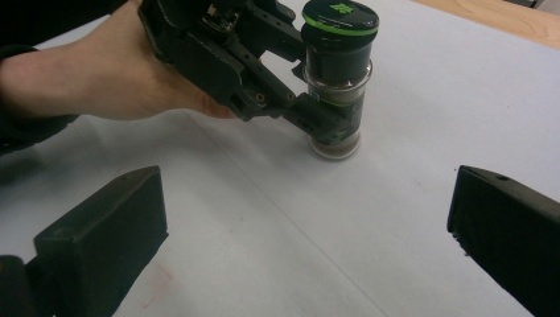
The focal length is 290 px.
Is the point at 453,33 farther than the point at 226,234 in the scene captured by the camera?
Yes

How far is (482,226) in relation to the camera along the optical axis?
0.079 meters

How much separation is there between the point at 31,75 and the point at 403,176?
0.838ft

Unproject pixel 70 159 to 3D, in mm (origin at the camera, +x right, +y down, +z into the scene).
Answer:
(-193, 0, 263)

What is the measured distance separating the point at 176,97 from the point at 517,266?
17.5 centimetres

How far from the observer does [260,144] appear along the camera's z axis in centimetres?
24.6

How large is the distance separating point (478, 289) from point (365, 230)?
0.071 metres

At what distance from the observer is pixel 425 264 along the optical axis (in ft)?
0.582

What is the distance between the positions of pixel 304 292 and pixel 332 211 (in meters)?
0.057

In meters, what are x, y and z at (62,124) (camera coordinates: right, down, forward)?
(-0.159, -0.025, 0.210)

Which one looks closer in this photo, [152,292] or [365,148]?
[152,292]

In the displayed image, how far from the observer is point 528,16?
0.330 meters

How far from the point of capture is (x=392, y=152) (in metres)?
0.226

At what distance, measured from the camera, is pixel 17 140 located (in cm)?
19.7

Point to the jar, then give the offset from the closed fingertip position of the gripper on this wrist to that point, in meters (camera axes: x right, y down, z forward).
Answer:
(337, 85), offset (0.025, -0.051, 0.053)

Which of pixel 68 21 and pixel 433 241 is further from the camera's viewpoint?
pixel 68 21

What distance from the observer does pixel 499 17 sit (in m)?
0.334

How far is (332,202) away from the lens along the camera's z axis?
0.683 ft
